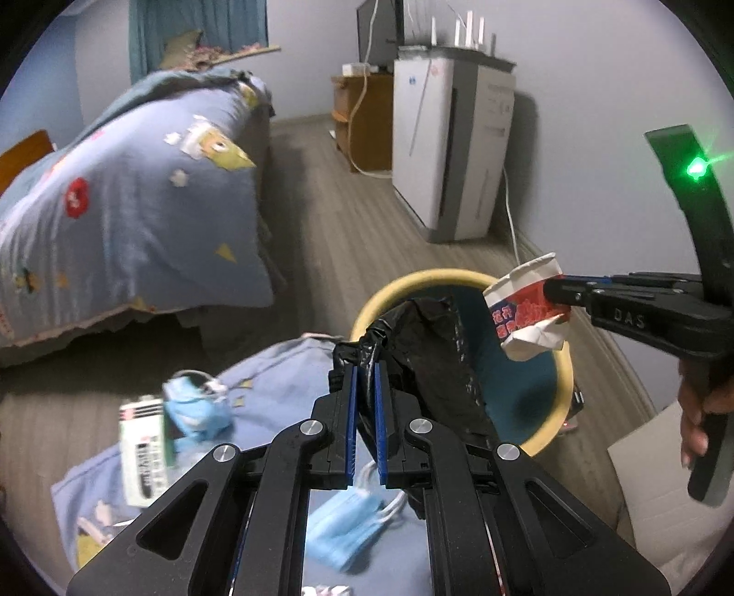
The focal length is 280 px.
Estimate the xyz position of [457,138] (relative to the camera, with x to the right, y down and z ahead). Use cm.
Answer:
(23.6, -43.1, 62.2)

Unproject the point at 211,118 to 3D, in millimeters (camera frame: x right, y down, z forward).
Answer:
(-280, -332, 369)

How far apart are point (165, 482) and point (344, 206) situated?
3.357 feet

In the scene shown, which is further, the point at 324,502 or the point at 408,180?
the point at 408,180

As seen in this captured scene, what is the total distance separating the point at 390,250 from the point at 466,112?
18.37 inches

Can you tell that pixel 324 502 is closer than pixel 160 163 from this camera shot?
Yes

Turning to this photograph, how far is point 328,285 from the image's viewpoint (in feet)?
2.428

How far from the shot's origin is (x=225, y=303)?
17.91 inches

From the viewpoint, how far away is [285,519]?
0.135 feet

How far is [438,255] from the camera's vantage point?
0.826m

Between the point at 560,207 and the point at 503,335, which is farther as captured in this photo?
the point at 560,207

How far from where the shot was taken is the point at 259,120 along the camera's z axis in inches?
42.36

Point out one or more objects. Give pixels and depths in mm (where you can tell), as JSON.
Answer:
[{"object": "cup", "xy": [528, 307], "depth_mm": 208}, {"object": "white carton", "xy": [142, 454]}, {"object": "crumpled black plastic bag", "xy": [431, 358]}, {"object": "blue face mask", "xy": [344, 523], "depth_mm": 173}, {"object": "blue cartoon blanket", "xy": [275, 367], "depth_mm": 300}]

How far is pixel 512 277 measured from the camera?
0.726 feet

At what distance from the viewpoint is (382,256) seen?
2.694ft

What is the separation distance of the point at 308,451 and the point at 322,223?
0.956m

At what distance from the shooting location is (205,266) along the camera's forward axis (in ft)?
1.297

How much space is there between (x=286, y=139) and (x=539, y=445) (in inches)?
93.02
